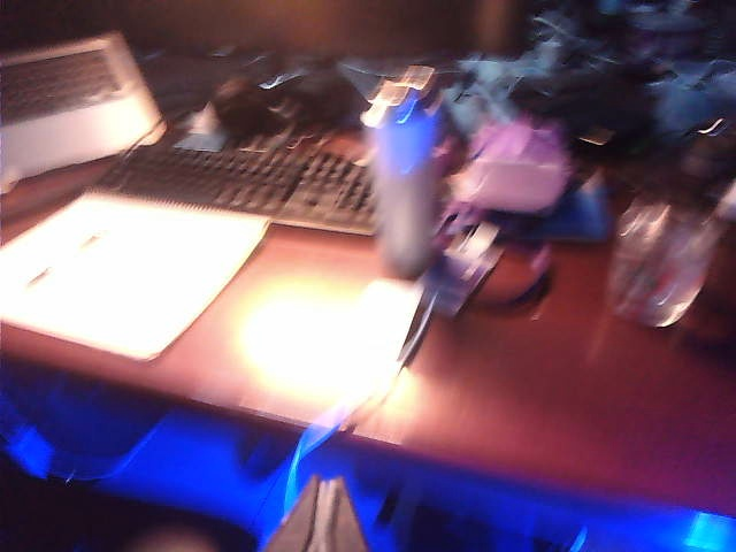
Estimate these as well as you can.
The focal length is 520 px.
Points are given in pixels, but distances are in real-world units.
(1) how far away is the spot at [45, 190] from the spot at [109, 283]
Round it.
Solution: about 29 centimeters
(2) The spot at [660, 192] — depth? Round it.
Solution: about 66 centimeters
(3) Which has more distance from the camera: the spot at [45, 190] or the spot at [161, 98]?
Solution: the spot at [161, 98]
